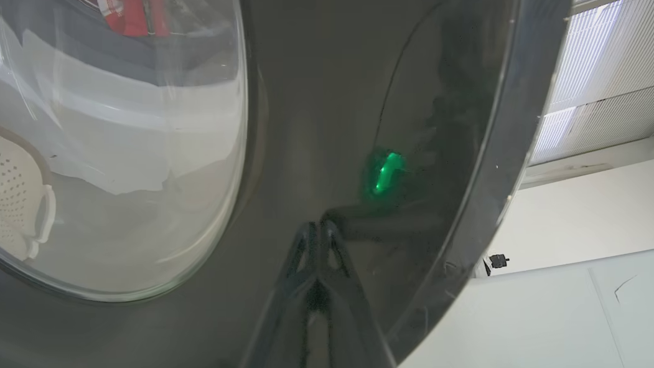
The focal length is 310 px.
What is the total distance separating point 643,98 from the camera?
5.226 ft

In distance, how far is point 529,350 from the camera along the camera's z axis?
3.521 ft

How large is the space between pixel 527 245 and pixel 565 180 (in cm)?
51.7

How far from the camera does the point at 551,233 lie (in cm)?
178.0

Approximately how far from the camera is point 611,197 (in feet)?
5.673

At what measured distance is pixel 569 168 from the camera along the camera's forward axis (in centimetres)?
194.6

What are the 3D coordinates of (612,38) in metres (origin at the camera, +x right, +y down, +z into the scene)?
(1.335, -0.677, 1.322)

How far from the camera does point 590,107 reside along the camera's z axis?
1670mm

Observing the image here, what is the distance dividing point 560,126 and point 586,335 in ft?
4.237

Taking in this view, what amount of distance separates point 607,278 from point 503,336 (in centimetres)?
42.2

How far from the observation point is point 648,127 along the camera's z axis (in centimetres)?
175.5

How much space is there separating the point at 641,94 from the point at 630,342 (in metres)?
1.397

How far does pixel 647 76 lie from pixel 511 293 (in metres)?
1.416

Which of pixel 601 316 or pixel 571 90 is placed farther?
pixel 571 90

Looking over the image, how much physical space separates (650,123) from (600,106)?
427mm

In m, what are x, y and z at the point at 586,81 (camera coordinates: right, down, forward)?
(1.366, -0.540, 1.520)

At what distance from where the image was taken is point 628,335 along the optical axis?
96.4cm

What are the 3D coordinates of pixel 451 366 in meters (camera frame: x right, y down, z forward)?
(0.479, 0.703, 1.160)

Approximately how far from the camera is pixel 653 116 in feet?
5.518

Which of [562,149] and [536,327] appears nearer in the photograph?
[536,327]

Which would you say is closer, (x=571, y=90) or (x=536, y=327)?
(x=536, y=327)
